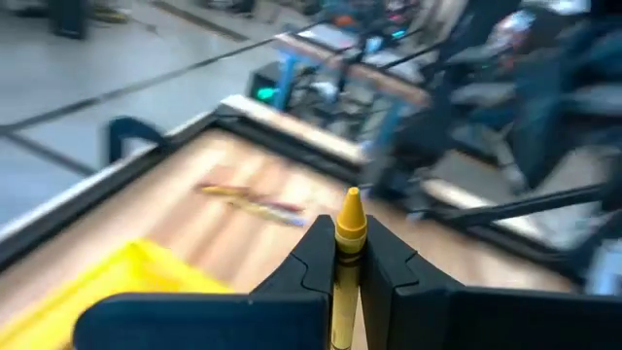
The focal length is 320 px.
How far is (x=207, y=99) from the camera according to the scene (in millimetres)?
2713

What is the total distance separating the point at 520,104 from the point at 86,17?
12.136 ft

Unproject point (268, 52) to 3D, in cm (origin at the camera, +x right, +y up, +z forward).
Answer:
(-63.2, 177.7, 448.0)

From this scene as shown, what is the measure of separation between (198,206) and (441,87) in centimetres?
40.7

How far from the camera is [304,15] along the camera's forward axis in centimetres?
608.6

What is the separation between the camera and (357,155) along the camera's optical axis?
695mm

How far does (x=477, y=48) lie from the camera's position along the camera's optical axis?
472 millimetres

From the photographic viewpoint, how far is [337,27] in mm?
2357

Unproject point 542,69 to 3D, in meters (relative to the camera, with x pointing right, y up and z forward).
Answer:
(0.127, 0.059, 0.171)

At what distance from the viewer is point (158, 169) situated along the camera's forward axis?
45.9 cm

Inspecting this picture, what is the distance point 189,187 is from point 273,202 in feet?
0.41

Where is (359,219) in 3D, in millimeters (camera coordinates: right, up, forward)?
(12, -11, 83)

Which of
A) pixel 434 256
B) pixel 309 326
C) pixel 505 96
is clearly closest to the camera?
pixel 309 326

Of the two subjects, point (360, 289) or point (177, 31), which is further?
point (177, 31)

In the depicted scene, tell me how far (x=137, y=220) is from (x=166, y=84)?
2.68 metres

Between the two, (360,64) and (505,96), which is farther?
(360,64)

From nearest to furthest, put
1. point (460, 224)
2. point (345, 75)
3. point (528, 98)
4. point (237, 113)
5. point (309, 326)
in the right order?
point (309, 326) < point (528, 98) < point (460, 224) < point (237, 113) < point (345, 75)

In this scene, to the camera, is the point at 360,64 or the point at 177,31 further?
the point at 177,31

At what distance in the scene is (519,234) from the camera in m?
0.62

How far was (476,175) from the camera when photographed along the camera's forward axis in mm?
3267

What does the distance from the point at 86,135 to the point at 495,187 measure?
3.48 metres

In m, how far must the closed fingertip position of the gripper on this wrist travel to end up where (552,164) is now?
0.13

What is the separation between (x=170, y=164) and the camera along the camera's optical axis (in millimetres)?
475

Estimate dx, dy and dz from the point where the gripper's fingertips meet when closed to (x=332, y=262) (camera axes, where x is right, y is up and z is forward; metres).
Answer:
(-0.006, 0.000, -0.038)

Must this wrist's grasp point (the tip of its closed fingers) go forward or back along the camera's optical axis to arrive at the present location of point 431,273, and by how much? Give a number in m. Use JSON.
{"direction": "back", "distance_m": 0.044}

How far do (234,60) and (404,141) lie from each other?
3.61m

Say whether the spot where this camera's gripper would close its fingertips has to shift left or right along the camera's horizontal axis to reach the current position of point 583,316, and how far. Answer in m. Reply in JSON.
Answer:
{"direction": "right", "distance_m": 0.021}
